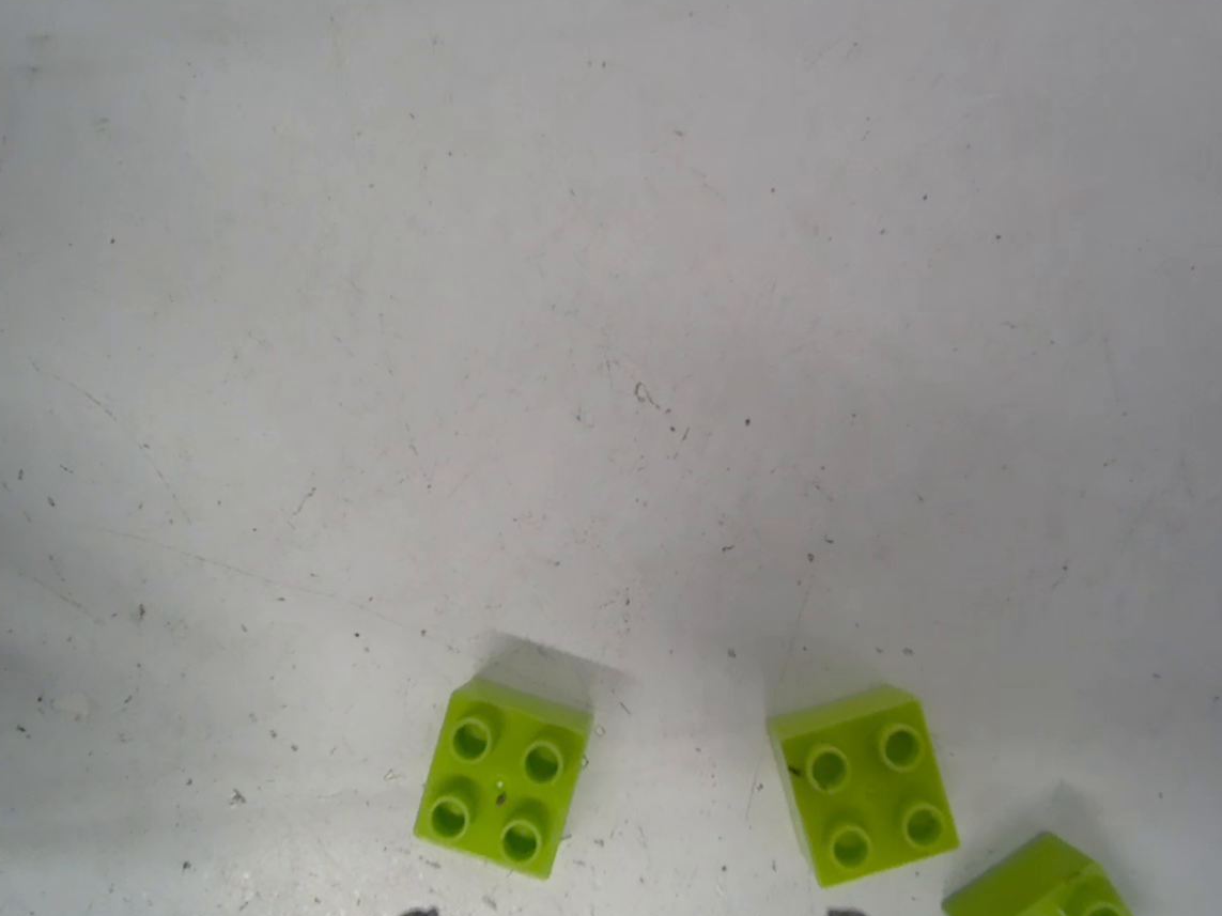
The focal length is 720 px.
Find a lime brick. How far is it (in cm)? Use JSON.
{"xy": [512, 741], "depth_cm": 15.5}
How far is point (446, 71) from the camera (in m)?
0.180
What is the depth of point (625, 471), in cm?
17.5
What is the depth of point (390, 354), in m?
0.177
